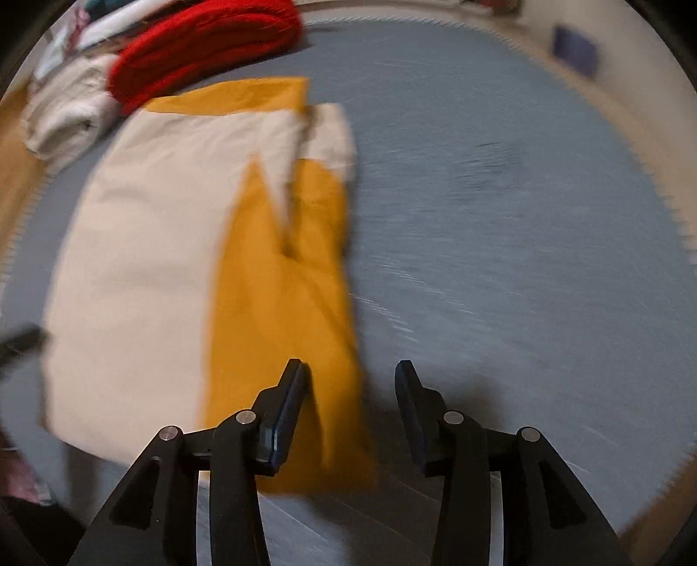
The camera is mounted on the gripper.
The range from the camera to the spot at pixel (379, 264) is 7 in.
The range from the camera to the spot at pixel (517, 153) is 9 in.
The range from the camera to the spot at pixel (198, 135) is 6 in.
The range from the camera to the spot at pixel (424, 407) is 3 in.
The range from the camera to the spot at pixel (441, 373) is 6 in.
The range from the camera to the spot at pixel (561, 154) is 9 in.
